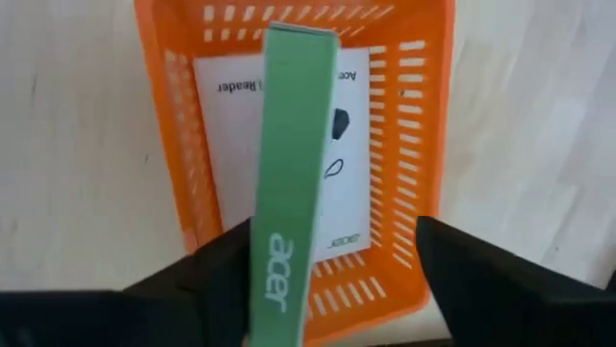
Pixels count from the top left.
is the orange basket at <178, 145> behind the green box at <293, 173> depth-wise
yes
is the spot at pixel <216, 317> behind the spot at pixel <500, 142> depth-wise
no
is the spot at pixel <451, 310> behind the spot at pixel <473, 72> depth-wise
no
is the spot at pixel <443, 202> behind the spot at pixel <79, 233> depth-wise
yes
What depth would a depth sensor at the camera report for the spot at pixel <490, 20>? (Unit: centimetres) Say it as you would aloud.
twenty centimetres
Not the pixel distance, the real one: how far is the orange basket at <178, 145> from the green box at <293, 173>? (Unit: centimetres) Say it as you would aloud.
five centimetres
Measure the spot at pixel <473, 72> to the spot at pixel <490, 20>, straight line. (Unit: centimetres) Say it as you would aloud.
three centimetres
